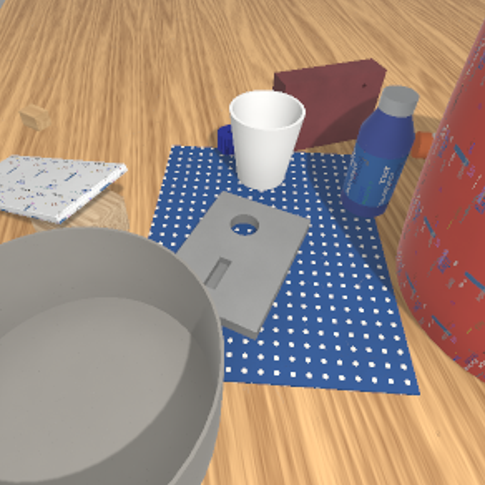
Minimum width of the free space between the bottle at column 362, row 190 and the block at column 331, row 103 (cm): 7.8
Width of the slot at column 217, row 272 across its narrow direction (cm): 1.1
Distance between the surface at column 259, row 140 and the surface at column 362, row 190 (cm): 11.0
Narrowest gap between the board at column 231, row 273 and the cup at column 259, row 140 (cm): 2.8
